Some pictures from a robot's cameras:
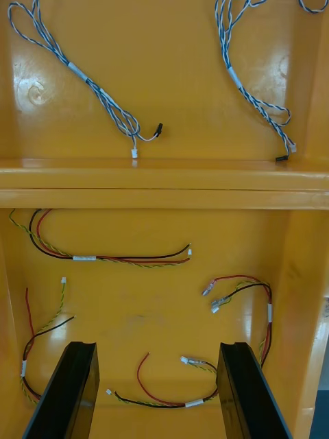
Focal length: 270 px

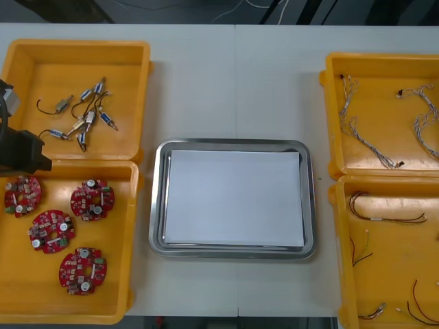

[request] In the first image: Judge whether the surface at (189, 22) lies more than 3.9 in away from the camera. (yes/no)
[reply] Yes
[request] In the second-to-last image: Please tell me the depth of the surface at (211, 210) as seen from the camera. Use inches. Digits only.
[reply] 10.9
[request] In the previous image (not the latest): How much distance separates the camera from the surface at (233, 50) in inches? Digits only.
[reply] 9.4
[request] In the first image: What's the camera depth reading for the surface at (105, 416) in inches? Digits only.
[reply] 13.2
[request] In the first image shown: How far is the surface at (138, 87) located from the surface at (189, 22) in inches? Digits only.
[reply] 2.7
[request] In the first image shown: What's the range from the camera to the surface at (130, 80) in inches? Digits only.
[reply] 9.5
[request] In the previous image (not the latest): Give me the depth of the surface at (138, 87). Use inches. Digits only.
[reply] 9.6
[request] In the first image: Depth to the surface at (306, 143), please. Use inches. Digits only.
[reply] 10.2
